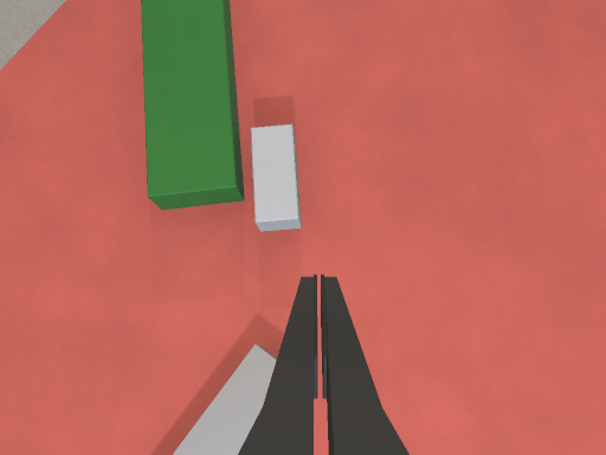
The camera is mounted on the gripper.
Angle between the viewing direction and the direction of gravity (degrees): 15
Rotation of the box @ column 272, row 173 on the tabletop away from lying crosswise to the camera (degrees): 86
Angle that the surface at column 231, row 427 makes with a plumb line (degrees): 90
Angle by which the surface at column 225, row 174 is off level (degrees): 0
